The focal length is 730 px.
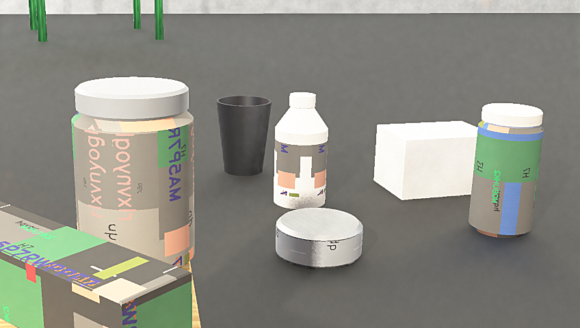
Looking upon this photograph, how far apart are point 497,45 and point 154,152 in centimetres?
239.0

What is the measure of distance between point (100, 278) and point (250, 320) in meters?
0.26

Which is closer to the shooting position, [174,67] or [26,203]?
[26,203]

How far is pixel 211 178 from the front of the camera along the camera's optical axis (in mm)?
957

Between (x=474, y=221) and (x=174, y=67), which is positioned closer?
(x=474, y=221)

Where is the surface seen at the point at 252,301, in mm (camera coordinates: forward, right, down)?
(619, -32, 117)

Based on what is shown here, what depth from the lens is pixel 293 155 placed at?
833 millimetres

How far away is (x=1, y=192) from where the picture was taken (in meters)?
0.88

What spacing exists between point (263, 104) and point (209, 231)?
27.2cm

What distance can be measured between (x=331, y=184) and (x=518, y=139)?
0.28 m

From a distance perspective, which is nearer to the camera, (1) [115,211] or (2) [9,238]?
(2) [9,238]

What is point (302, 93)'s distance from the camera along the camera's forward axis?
2.783ft

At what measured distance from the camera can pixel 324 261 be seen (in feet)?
2.23

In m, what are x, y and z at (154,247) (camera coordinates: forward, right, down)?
(0.425, -0.079, 0.049)

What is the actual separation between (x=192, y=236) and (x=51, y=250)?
0.331 ft

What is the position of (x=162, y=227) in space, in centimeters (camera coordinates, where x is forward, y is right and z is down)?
(42.5, -7.4, 3.7)

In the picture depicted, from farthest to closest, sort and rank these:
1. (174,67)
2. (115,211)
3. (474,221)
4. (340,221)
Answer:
(174,67) > (474,221) > (340,221) > (115,211)

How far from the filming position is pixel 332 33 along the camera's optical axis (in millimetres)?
2878

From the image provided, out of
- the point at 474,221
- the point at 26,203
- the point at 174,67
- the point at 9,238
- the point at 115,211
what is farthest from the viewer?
the point at 174,67

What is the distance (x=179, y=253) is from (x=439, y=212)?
1.579ft

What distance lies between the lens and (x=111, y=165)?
0.41m

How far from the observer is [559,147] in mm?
1176

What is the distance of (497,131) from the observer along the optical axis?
749mm
